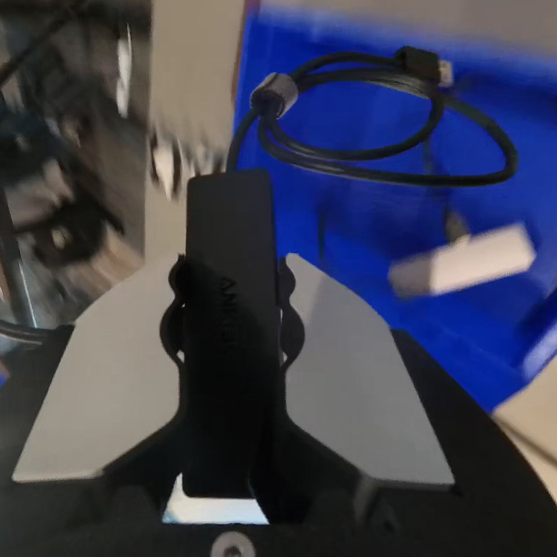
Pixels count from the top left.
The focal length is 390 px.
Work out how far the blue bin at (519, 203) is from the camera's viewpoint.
32.9 centimeters
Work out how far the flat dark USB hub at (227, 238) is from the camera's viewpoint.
13.2 centimeters
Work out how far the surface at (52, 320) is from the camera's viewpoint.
404.6 centimeters
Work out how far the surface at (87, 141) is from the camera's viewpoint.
210.9 centimeters
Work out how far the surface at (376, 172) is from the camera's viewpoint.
17.8 centimeters
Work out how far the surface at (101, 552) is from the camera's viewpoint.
4.7 centimeters
